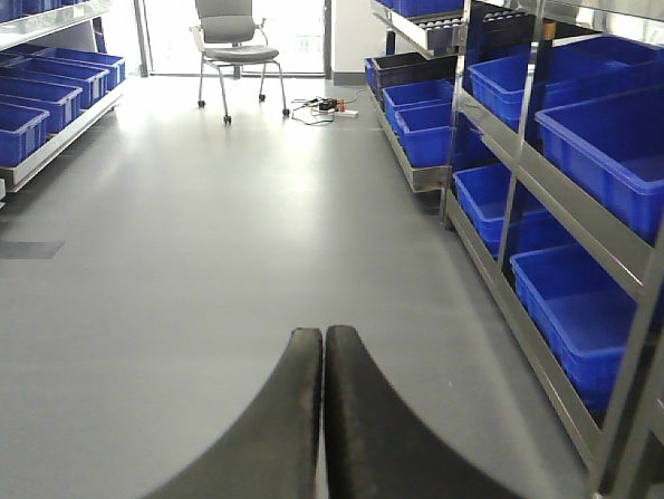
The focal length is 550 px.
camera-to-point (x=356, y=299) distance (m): 1.84
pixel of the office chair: (x=230, y=29)
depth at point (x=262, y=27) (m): 4.11
